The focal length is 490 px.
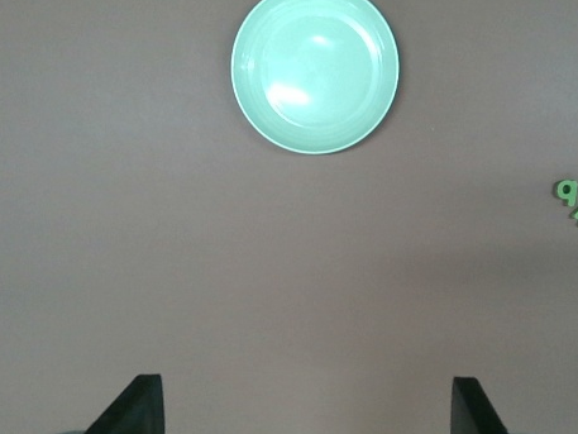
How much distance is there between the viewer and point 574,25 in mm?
558

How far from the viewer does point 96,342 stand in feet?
2.30

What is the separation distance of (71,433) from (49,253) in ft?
0.85

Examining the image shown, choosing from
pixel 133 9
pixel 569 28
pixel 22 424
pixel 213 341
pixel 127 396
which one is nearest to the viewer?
pixel 127 396

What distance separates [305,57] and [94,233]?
360 mm

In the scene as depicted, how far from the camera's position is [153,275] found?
2.214 feet

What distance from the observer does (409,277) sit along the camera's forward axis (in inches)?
24.83

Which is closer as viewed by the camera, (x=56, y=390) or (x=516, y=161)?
(x=516, y=161)

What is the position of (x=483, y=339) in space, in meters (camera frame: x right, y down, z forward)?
(0.260, 0.164, 0.630)

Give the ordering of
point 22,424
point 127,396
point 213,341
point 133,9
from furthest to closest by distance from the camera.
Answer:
point 22,424 > point 213,341 > point 133,9 > point 127,396

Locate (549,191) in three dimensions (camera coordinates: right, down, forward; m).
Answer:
(0.331, -0.032, 0.591)

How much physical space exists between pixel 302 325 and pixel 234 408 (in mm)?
156

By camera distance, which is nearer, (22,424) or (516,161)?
(516,161)

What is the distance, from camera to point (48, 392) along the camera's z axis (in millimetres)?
722

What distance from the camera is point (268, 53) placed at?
0.61 m

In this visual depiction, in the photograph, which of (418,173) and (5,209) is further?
(5,209)

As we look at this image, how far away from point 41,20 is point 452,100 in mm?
523

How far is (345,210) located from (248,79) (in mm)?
203

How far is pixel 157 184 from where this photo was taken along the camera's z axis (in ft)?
2.15

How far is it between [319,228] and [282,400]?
0.25m

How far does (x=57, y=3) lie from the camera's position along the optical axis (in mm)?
638

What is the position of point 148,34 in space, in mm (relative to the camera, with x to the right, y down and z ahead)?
(-173, -227, 628)

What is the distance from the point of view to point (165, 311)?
2.234 feet
